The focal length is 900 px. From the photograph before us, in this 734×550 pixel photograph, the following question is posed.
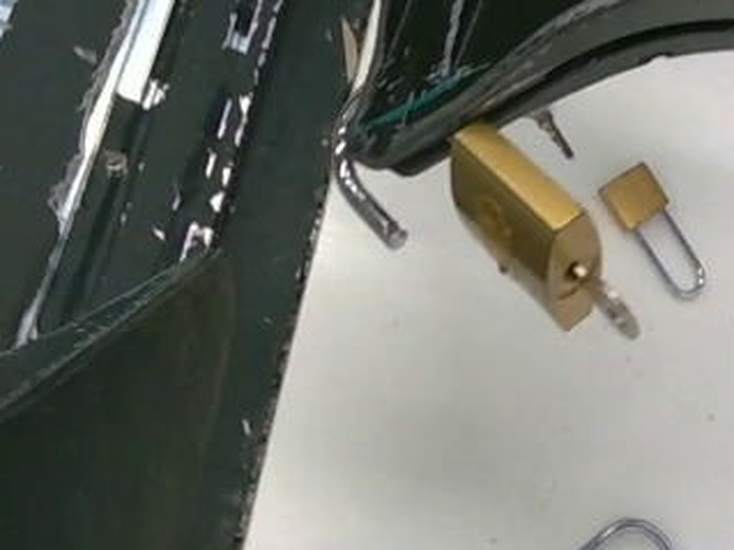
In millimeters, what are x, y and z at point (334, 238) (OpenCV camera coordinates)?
(-14, -18, 428)

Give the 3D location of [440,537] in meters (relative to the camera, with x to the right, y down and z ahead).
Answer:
(0.034, 0.114, 0.409)

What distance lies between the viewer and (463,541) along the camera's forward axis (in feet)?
1.344

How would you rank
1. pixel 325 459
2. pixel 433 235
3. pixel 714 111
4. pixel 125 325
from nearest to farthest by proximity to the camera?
1. pixel 125 325
2. pixel 325 459
3. pixel 433 235
4. pixel 714 111

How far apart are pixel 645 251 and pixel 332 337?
0.165m

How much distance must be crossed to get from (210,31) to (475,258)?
168 millimetres

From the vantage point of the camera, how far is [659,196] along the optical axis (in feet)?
1.461

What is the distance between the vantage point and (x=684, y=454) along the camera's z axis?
0.433m

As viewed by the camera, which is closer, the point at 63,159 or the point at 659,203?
the point at 63,159

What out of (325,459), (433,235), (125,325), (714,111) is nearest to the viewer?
(125,325)

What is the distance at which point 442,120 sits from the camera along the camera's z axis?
0.218 m

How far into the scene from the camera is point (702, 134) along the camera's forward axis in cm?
47.1

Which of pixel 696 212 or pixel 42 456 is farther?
pixel 696 212

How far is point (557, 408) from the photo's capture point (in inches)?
16.86

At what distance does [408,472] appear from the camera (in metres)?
0.412

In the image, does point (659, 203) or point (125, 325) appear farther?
point (659, 203)

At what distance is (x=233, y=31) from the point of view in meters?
0.437

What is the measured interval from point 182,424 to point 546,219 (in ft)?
0.321

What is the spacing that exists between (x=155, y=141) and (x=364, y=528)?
0.640ft

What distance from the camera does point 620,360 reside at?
17.22 inches

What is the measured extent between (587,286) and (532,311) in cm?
22.4

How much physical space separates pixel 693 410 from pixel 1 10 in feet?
1.237

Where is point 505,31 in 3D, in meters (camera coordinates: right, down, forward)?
(0.032, -0.056, 0.202)
